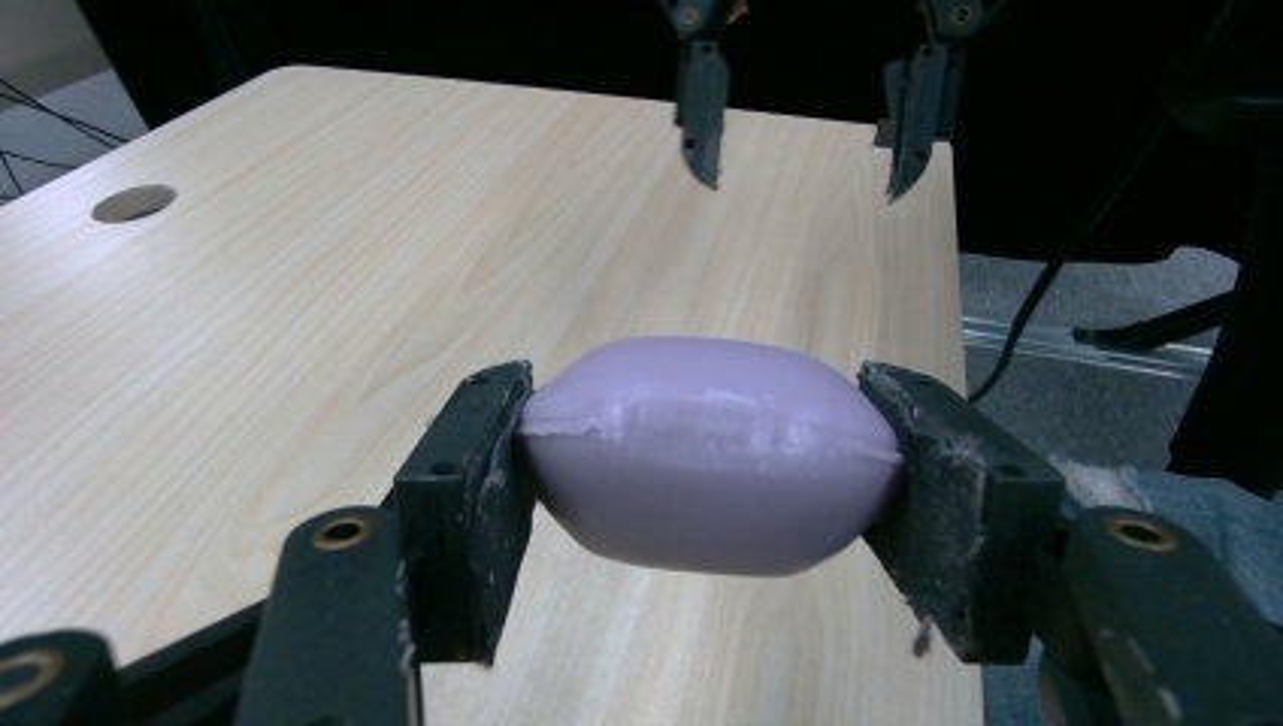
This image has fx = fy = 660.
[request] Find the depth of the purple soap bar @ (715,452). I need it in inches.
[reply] roughly 3.1 in
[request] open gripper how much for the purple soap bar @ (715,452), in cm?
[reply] roughly 3.1 cm
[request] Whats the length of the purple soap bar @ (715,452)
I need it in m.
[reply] roughly 0.047 m
